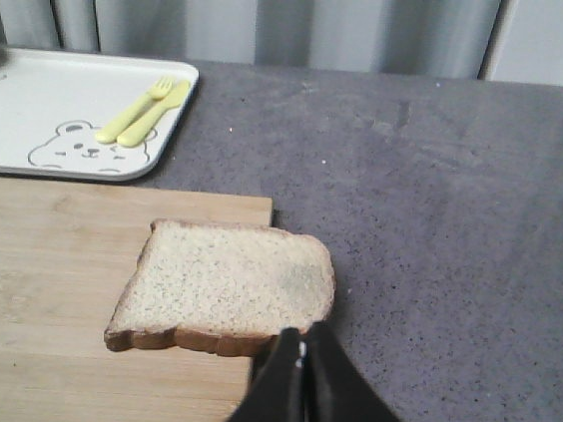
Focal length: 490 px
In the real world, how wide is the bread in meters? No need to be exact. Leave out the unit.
0.14
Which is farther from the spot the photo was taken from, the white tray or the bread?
white tray
